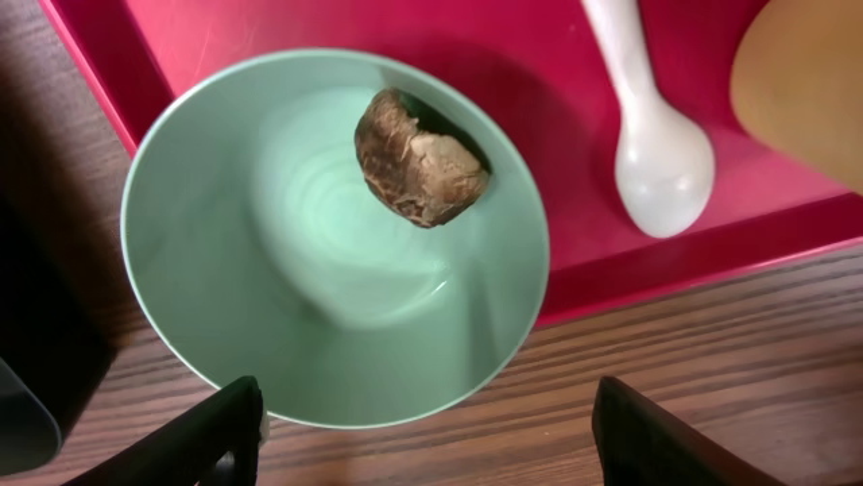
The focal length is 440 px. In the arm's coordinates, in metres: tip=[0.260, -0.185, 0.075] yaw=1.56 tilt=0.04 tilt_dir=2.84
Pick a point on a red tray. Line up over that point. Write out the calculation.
Red tray: at (510, 49)
Where the gripper would land: (427, 247)
Error right in the picture ≈ 0.026 m
Error up in the picture ≈ 0.070 m
Picture right, in the arm's axes = (cos(yaw), sin(yaw)) = (cos(1.56), sin(1.56)) = (0.011, 1.000)
Picture up, in the arm's axes = (-sin(yaw), cos(yaw)) = (-1.000, 0.011)
Move = error right × picture right + error up × picture up = 0.026 × (0.011, 1.000) + 0.070 × (-1.000, 0.011) = (-0.070, 0.027) m
New position = tip + move = (0.260, -0.185) + (-0.070, 0.027) = (0.190, -0.158) m
Distance to move = √((-0.070)² + 0.027²) = 0.075 m
Lined up before moving (within 0.02 m)? 0.075 ≥ 0.02, so no
